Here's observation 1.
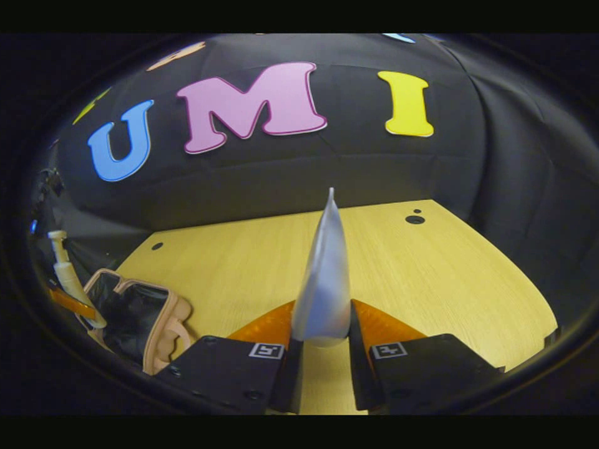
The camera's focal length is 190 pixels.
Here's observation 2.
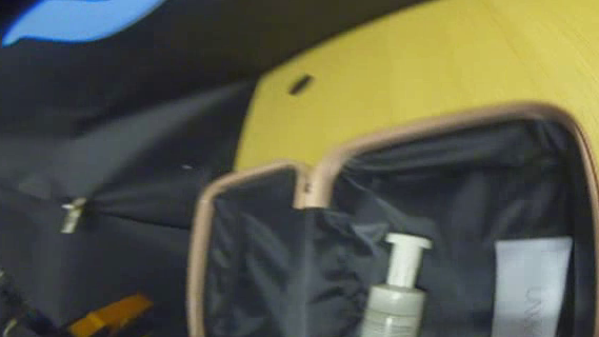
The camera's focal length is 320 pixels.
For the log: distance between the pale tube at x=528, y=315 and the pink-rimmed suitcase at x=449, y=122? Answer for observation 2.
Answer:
18 centimetres.
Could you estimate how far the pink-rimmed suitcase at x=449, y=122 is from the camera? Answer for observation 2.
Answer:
23 centimetres.
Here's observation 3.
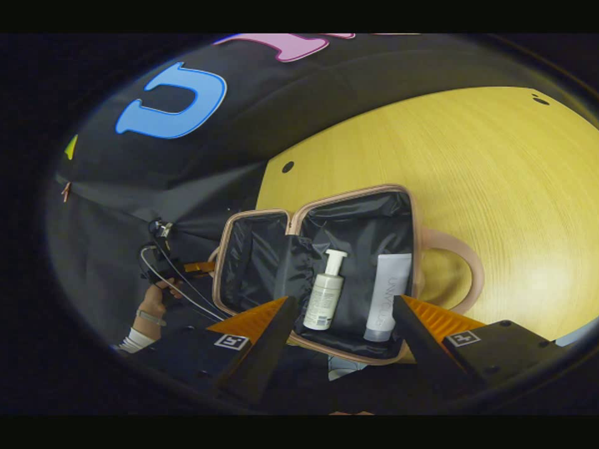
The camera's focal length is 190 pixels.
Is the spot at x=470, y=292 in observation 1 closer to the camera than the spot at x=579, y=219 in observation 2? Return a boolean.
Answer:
False
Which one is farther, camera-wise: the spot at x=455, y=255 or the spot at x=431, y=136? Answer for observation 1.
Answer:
The spot at x=431, y=136.
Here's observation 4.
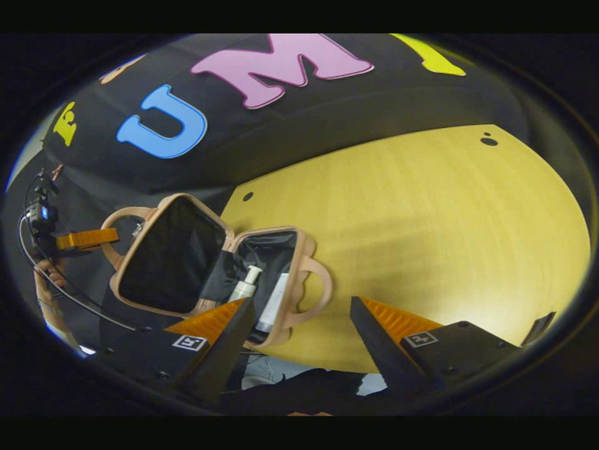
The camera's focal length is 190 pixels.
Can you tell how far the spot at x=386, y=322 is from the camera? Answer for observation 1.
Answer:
9 centimetres.
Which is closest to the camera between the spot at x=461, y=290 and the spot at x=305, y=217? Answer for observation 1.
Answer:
The spot at x=461, y=290.
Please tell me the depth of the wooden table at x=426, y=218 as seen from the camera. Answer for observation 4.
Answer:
30 centimetres.
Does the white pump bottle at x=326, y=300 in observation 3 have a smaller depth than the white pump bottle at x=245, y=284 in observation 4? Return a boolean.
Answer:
True
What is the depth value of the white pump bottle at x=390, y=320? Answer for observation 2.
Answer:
21 centimetres.
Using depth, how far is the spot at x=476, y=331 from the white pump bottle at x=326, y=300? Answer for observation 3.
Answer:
25 centimetres.
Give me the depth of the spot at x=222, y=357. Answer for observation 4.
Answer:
6 centimetres.
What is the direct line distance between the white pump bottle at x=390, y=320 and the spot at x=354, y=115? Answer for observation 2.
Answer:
29 centimetres.
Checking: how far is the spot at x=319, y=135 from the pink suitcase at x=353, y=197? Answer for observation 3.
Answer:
38 centimetres.
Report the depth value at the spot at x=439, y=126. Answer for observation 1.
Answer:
37 centimetres.
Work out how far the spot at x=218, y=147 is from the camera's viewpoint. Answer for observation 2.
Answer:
70 centimetres.
